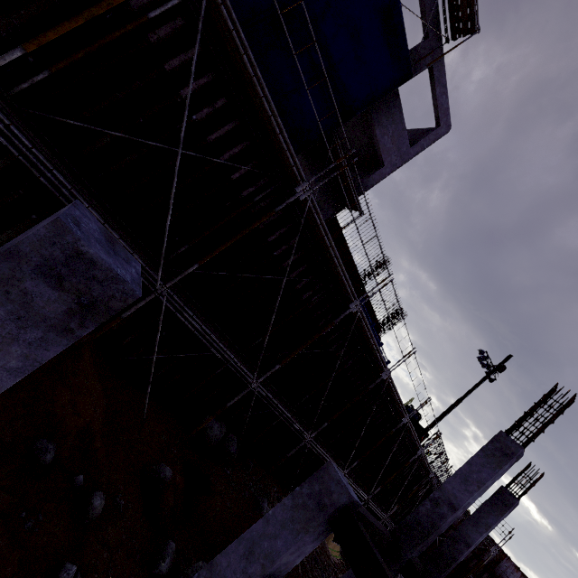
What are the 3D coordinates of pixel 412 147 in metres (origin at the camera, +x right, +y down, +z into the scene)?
(6.59, -7.55, 15.45)

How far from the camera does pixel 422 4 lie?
12.8 metres

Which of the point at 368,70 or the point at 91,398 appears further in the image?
the point at 368,70

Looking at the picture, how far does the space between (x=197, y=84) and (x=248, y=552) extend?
8824 mm

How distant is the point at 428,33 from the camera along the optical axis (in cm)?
1329

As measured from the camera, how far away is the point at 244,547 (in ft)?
14.8

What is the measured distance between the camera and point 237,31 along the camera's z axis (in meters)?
5.13

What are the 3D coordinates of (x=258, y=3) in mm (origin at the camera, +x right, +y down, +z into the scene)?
(-919, -8685, 8781)

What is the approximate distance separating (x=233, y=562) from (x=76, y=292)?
197 inches

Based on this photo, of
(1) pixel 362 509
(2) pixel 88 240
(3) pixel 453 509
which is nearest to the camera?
(2) pixel 88 240

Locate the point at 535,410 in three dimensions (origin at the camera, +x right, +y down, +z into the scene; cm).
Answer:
(732, 362, 860)

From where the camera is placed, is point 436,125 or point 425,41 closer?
point 425,41

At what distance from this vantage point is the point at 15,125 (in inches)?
182

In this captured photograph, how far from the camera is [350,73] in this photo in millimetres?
10797

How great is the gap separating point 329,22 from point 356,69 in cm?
174

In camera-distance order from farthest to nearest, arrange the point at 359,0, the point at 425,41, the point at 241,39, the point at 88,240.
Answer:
the point at 425,41 > the point at 359,0 > the point at 241,39 > the point at 88,240

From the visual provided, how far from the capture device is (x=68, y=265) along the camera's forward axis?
162 cm

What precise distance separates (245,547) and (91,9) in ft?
27.2

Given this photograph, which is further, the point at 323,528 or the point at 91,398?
the point at 91,398

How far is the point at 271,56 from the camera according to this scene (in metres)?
9.46

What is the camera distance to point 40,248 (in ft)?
5.04

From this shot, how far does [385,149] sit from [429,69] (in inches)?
166

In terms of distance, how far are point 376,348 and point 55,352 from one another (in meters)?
10.3
